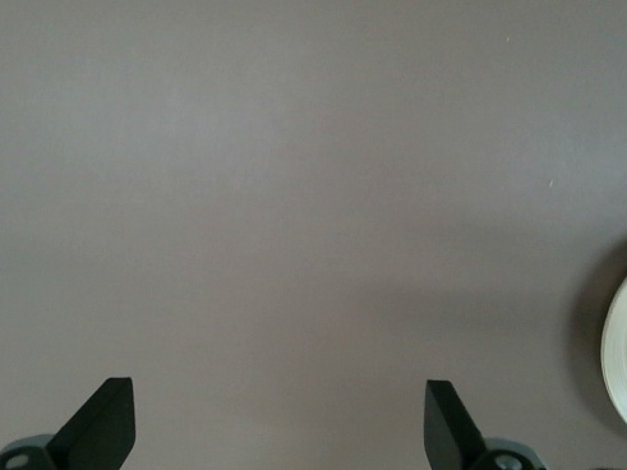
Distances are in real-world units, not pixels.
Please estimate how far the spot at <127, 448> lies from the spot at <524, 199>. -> 56.5cm
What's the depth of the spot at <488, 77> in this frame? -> 58.9cm
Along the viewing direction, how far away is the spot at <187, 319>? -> 64.0cm
